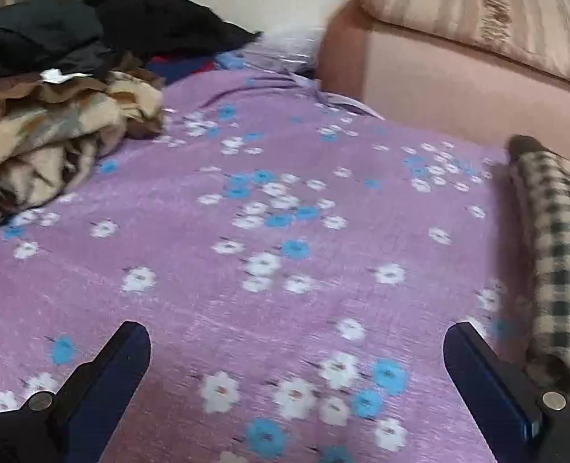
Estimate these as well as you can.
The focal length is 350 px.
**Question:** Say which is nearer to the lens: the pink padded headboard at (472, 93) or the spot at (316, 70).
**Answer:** The pink padded headboard at (472, 93).

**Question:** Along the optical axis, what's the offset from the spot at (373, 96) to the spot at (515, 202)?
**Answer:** -262 mm.

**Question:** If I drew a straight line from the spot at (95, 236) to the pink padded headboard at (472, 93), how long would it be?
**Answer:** 676 mm.

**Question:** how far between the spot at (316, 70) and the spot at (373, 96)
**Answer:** 140 mm.

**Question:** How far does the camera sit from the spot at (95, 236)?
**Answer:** 295 mm.

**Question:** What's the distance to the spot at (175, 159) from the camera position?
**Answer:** 431 mm.

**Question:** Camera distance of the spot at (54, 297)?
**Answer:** 231 mm.

